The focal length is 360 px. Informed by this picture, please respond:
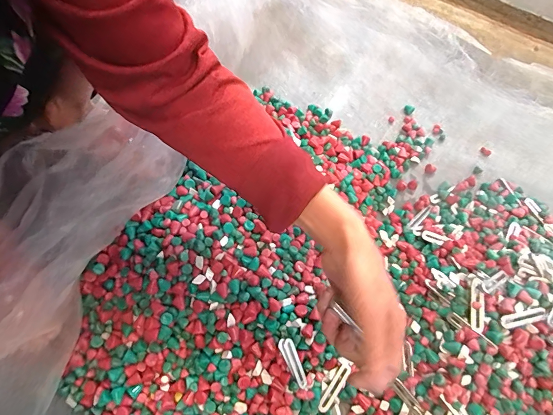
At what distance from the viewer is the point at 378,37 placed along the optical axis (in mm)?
648

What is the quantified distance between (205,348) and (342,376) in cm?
16.3

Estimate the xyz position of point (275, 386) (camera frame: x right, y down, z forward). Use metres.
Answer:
(-0.001, 0.198, 0.397)

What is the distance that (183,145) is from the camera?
1.073 feet

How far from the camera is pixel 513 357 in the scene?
1.270ft

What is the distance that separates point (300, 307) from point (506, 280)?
9.83 inches

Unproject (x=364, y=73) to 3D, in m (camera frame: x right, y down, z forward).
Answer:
(0.153, -0.232, 0.622)

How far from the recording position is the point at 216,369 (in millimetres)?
393

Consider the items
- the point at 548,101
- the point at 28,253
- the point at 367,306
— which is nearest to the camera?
the point at 367,306

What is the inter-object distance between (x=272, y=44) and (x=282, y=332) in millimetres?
461

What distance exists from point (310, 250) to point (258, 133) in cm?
20.5

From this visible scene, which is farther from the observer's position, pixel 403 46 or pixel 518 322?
pixel 403 46

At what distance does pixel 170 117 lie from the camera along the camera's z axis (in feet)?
1.001

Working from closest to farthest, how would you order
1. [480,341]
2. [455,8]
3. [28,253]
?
[28,253], [480,341], [455,8]

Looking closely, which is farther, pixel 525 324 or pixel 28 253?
pixel 525 324

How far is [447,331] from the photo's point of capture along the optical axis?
408mm

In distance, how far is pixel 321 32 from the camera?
63.3cm

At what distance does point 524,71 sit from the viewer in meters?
0.671

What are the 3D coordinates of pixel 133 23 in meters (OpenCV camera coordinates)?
(-0.094, -0.120, 0.235)

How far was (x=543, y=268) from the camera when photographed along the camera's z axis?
431 millimetres

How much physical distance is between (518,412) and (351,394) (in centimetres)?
17.5

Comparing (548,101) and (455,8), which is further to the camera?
(455,8)

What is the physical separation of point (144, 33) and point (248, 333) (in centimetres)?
31.0
